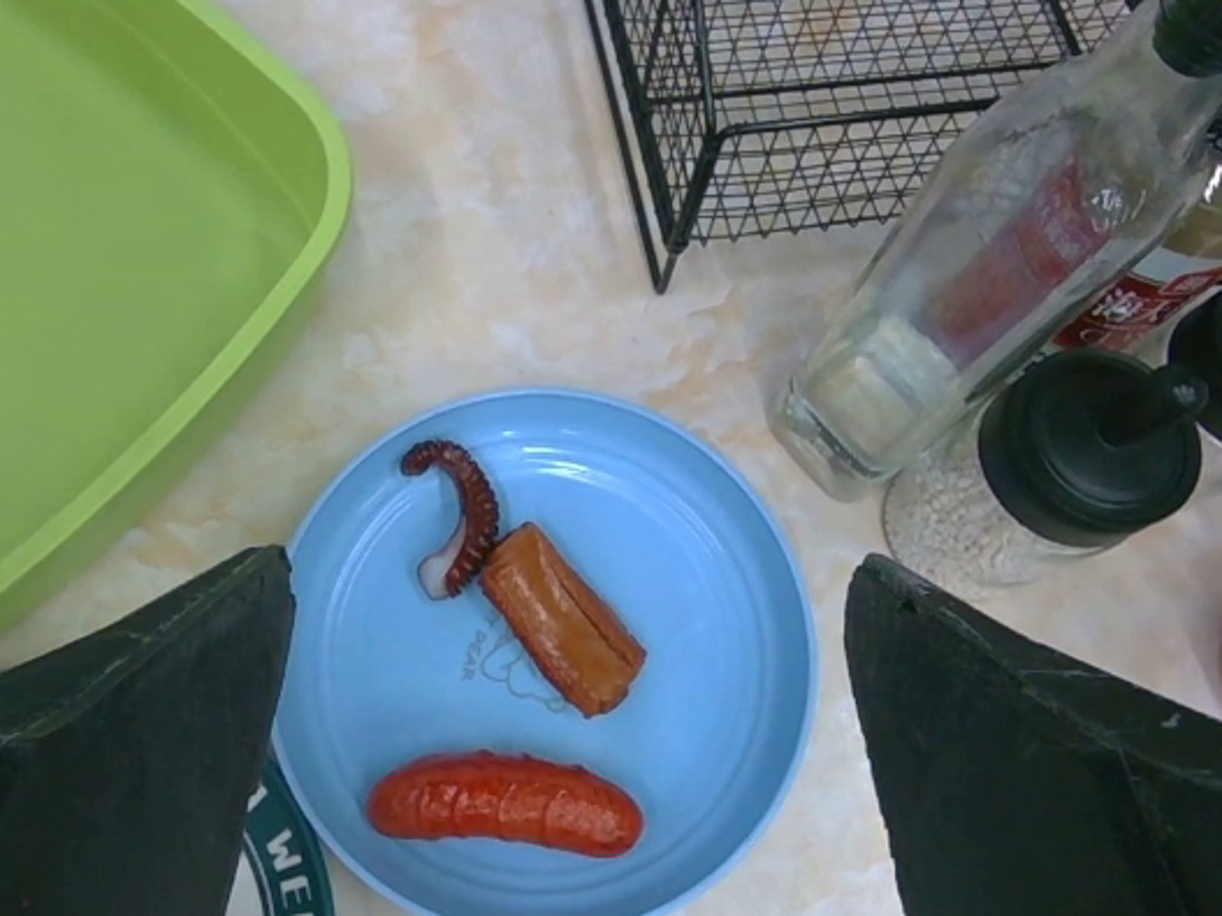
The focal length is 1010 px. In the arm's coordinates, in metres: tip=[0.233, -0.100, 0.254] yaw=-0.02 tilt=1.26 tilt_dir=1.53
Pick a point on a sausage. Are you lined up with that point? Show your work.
Sausage: pixel (525, 798)
Going straight down, the gripper lands at: (523, 747)
Error right in the picture ≈ 0.000 m
Error up in the picture ≈ -0.020 m
Picture right, in the arm's axes = (cos(yaw), sin(yaw)) = (cos(-0.02), sin(-0.02)) = (1.000, -0.020)
Picture up, in the arm's axes = (-sin(yaw), cos(yaw)) = (0.020, 1.000)
Move = error right · picture right + error up · picture up = 0.000 · (1.000, -0.020) + (-0.020) · (0.020, 1.000) = (0.000, -0.020) m
Goal = tip + move = (0.233, -0.100) + (0.000, -0.020) = (0.233, -0.120) m
Distance to move = √(0.000² + (-0.020)²) = 0.02000 m
Lined up (within 0.02 m)? 0.02000 ≥ 0.02, so no
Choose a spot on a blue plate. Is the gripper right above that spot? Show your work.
Blue plate: pixel (416, 682)
Going straight down, the gripper lands at: (523, 747)
Error right in the picture ≈ -0.040 m
Error up in the picture ≈ 0.022 m
Picture right, in the arm's axes = (cos(yaw), sin(yaw)) = (cos(-0.02), sin(-0.02)) = (1.000, -0.020)
Picture up, in the arm's axes = (-sin(yaw), cos(yaw)) = (0.020, 1.000)
Move = error right · picture right + error up · picture up = -0.040 · (1.000, -0.020) + 0.022 · (0.020, 1.000) = (-0.040, 0.023) m
Goal = tip + move = (0.233, -0.100) + (-0.040, 0.023) = (0.193, -0.077) m
Distance to move = √((-0.040)² + 0.023²) = 0.046 m
Lined up (within 0.02 m)? 0.046 ≥ 0.02, so no
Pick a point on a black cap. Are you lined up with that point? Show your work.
Black cap: pixel (1086, 427)
Going straight down, the gripper lands at: (523, 747)
Error right in the picture ≈ 0.172 m
Error up in the picture ≈ 0.085 m
Picture right, in the arm's axes = (cos(yaw), sin(yaw)) = (cos(-0.02), sin(-0.02)) = (1.000, -0.020)
Picture up, in the arm's axes = (-sin(yaw), cos(yaw)) = (0.020, 1.000)
Move = error right · picture right + error up · picture up = 0.172 · (1.000, -0.020) + 0.085 · (0.020, 1.000) = (0.174, 0.082) m
Goal = tip + move = (0.233, -0.100) + (0.174, 0.082) = (0.407, -0.018) m
Distance to move = √(0.174² + 0.082²) = 0.192 m
Lined up (within 0.02 m)? 0.192 ≥ 0.02, so no
